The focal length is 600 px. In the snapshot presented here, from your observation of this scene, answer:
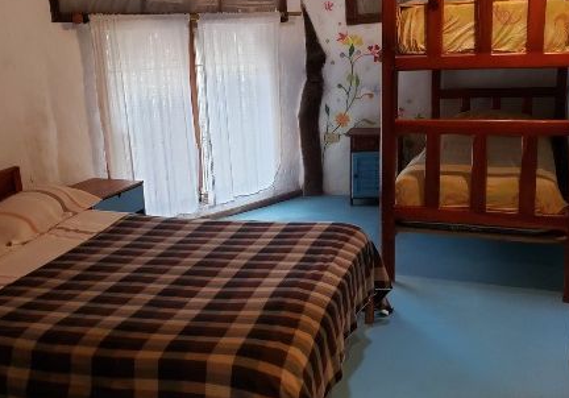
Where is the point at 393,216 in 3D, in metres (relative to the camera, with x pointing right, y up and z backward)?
(0.62, -0.10, -3.45)

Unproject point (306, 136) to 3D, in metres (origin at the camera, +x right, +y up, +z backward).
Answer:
(0.20, 0.58, -5.53)

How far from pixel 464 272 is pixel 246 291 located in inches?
77.6

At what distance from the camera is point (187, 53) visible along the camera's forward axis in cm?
445

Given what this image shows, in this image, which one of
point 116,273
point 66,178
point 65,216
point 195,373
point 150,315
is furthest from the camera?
point 66,178

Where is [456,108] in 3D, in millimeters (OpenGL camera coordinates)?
(1476, 777, -5178)

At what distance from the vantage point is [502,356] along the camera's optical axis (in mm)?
2746

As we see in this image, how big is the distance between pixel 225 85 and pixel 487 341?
285 cm

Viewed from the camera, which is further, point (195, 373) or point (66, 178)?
point (66, 178)

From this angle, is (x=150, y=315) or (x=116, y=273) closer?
(x=150, y=315)

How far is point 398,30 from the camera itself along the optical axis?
325 cm

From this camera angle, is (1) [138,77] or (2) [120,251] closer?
(2) [120,251]

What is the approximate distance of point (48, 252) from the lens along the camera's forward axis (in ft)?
8.78

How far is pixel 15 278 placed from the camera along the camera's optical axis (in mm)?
2389

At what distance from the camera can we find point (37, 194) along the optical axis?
10.0 ft

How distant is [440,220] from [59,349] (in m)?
2.22

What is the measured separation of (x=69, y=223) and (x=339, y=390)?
1.59 meters

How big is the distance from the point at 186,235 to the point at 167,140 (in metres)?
1.66

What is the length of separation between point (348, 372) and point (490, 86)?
322 cm

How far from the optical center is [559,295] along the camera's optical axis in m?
3.34

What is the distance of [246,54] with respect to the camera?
4892 millimetres

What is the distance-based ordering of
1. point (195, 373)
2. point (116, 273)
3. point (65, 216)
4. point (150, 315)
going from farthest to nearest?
point (65, 216) > point (116, 273) > point (150, 315) > point (195, 373)

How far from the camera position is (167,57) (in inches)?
169
